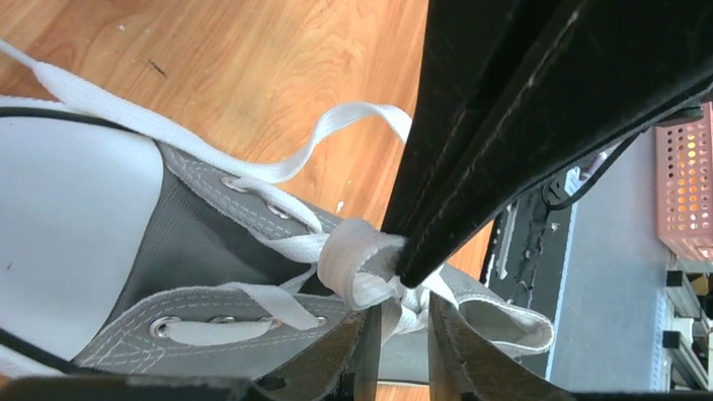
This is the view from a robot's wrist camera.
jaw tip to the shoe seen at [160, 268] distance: 3.0 inches
